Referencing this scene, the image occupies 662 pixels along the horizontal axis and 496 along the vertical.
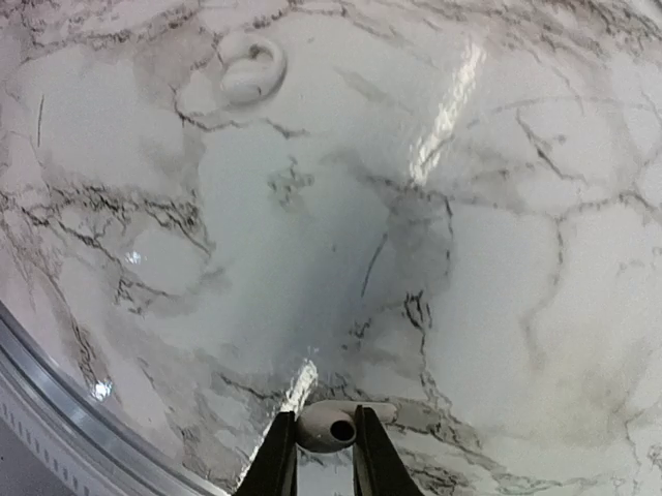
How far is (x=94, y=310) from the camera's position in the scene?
145 mm

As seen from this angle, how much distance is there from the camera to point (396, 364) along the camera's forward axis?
4.69 inches

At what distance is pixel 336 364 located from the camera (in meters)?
0.124

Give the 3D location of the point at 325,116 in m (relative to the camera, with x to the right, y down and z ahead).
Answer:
(0.001, -0.043, 0.115)

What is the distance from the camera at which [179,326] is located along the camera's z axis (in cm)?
13.5

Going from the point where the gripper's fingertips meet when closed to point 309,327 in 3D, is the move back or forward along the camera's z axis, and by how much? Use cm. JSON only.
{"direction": "forward", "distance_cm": 3.0}

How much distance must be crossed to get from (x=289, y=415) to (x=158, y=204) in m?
0.094

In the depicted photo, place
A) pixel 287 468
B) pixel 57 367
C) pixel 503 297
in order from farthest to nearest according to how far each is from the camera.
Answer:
pixel 57 367
pixel 503 297
pixel 287 468

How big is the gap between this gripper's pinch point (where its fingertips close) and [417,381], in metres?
0.041

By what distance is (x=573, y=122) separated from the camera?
0.321 feet

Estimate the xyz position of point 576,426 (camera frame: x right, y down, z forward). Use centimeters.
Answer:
(10.4, 7.4, 10.7)

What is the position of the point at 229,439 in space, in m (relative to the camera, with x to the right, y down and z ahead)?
(-0.041, 0.085, 0.137)

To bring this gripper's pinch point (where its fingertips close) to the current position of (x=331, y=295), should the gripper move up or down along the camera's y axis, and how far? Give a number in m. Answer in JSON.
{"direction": "up", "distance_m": 0.035}

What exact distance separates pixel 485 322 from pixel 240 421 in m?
0.104

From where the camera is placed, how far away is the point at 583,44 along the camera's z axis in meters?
0.092

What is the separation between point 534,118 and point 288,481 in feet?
0.418

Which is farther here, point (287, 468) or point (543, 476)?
point (543, 476)

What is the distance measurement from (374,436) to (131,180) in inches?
5.11

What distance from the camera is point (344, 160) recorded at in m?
0.115

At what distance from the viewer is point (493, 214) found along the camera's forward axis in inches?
4.23

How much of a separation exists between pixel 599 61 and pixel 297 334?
0.153 metres

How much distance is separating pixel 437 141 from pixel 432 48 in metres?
0.033

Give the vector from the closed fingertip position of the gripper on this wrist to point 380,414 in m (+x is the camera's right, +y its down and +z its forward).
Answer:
(0.021, 0.012, 0.029)

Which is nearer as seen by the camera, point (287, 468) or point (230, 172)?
point (287, 468)

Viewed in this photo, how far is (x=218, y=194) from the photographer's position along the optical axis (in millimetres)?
125

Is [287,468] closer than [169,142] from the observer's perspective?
Yes

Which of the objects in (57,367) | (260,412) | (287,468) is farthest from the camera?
(57,367)
